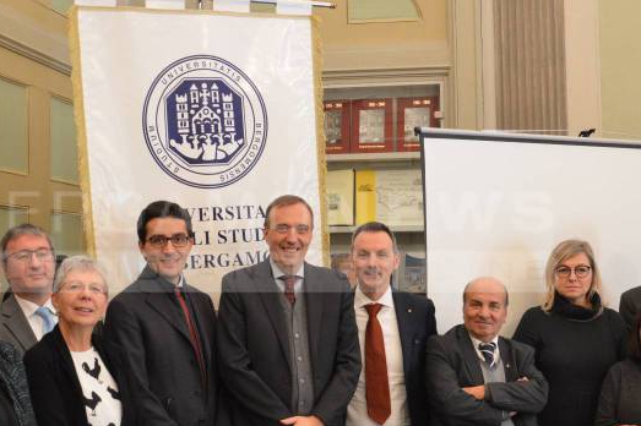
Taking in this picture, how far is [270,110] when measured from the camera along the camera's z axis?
130 inches

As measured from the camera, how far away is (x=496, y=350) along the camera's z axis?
2.90 metres

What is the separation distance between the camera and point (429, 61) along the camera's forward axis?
4520 mm

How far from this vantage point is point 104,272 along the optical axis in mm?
3073

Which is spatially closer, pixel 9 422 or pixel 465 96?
pixel 9 422

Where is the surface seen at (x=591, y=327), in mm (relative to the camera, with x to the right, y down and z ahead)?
(868, 370, 3088)

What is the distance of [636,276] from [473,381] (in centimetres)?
115

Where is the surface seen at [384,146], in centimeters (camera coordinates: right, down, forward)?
(30, -32, 455)

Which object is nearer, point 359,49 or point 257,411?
point 257,411

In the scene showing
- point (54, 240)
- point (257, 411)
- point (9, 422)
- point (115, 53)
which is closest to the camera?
point (9, 422)

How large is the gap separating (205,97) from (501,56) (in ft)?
5.66

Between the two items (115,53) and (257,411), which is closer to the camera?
(257,411)

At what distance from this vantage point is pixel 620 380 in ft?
9.60

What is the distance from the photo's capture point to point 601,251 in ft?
12.0

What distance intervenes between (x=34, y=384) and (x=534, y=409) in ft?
4.82

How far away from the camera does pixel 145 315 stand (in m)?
2.62

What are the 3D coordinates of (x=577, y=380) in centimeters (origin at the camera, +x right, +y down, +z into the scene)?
(81, 53, 301)

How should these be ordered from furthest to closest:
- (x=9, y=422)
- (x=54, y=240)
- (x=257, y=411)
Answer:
(x=54, y=240) > (x=257, y=411) > (x=9, y=422)

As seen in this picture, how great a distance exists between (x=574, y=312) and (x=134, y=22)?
1761 mm

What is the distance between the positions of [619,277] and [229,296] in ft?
5.42

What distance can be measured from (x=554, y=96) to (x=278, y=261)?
201cm

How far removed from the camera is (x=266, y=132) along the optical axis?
3286 mm

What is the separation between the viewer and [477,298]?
2898mm
